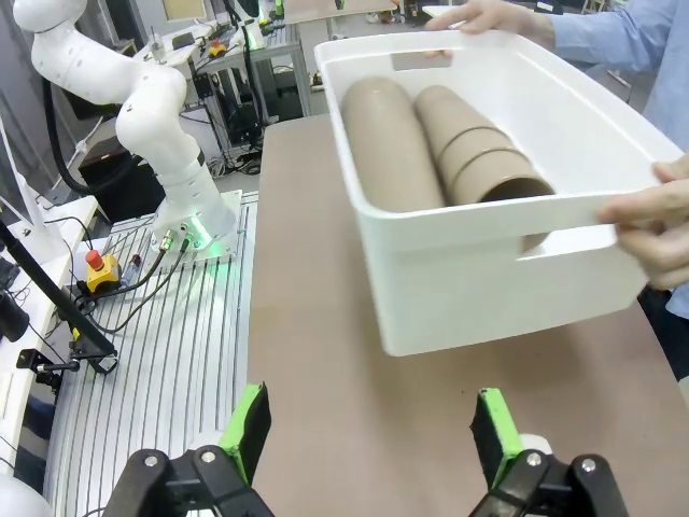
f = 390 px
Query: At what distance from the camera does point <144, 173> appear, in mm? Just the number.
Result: 1988
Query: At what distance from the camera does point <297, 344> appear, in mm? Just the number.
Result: 528
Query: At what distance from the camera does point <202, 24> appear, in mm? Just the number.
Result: 2586
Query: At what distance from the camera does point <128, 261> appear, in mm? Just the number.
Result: 883
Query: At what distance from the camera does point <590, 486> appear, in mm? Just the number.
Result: 75
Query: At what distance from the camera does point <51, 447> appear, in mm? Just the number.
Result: 581
